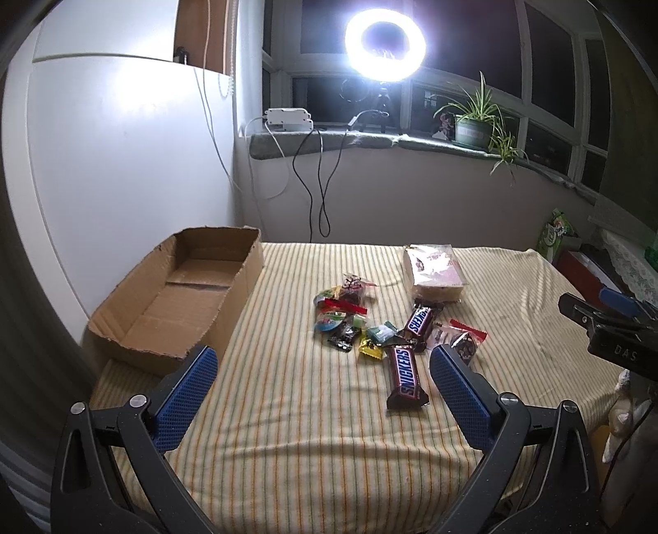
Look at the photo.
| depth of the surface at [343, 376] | 0.24 m |
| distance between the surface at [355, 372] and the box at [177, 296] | 0.28 m |
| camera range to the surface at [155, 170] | 0.33 m |
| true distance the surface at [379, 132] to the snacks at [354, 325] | 0.67 m |
